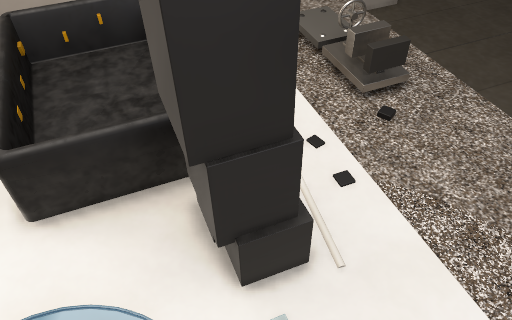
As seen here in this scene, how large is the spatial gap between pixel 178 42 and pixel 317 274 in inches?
23.89

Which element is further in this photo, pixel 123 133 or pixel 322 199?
pixel 322 199

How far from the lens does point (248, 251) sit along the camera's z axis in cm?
82.8

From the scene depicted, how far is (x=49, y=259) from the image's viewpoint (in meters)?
0.966

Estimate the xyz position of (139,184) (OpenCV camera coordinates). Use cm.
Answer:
(-29.9, 6.3, 109.6)

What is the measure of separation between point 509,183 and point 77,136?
1.086m

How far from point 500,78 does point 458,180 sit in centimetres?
199.8

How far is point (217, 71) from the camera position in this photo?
571 mm

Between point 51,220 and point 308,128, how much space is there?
74.1 cm

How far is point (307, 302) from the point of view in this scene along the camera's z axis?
879 millimetres

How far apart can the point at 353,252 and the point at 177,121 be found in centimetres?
53.8

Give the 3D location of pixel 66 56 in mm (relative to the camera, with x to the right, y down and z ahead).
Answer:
(-694, -379, 1561)

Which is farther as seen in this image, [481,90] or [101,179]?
[481,90]

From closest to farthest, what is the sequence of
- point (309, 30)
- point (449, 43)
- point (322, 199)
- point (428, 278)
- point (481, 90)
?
point (428, 278) < point (322, 199) < point (309, 30) < point (481, 90) < point (449, 43)

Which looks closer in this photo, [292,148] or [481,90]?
[292,148]

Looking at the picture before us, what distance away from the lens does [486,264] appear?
952 mm

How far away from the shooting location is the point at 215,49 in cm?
54.8

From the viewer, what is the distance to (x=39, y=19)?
1448 millimetres

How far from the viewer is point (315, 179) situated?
112.8 centimetres

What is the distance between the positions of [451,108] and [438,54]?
1.828 m

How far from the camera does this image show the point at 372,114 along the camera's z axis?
1.346 metres

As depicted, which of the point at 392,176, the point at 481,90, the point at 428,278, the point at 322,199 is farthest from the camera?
the point at 481,90

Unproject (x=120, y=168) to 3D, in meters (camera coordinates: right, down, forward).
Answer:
(-0.330, 0.021, 1.039)
